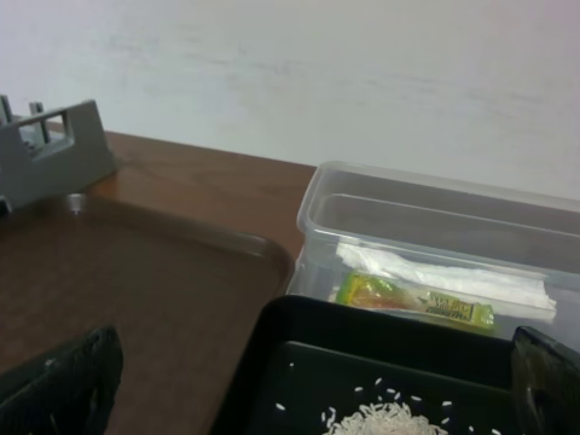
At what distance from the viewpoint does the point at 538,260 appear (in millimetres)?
371

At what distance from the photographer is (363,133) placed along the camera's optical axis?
1.907 feet

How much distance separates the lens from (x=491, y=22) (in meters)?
0.478

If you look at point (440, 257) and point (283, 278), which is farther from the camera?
point (283, 278)

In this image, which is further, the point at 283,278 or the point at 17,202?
the point at 17,202

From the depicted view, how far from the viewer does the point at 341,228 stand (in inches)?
15.61

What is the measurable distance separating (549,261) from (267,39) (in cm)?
44.6

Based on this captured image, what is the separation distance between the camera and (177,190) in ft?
1.708

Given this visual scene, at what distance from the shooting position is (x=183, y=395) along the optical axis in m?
0.266

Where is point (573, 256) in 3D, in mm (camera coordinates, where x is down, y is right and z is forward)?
(38, 273, 362)

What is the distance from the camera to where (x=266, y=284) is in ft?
1.214

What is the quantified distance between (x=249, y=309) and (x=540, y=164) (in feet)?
1.545

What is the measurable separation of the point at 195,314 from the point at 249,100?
1.219ft

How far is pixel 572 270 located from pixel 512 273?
0.120 metres

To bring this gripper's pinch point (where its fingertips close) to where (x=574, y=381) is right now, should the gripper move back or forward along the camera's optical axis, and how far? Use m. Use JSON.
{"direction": "back", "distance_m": 0.026}

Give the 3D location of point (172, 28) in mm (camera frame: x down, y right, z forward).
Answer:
(-274, -170, 573)

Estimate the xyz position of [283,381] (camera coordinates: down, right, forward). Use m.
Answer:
(0.117, -0.004, 0.281)

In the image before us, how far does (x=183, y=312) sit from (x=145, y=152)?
0.357 m

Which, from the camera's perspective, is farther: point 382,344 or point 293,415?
point 382,344

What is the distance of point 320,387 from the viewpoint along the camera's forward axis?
27.9 cm

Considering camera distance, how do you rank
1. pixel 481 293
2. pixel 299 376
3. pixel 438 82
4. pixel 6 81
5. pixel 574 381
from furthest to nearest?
pixel 6 81 > pixel 438 82 > pixel 481 293 > pixel 299 376 > pixel 574 381

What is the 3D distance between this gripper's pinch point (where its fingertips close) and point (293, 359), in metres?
0.216

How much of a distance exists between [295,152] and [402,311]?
0.362 m

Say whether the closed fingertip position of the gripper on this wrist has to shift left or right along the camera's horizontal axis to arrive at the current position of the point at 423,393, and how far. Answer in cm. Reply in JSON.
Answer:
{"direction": "right", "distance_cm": 9.2}

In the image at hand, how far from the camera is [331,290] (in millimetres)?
328

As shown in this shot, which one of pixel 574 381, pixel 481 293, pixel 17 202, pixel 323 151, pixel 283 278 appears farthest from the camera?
pixel 323 151

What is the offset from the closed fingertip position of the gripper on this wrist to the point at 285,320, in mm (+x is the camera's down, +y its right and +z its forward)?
(46, -7, 210)
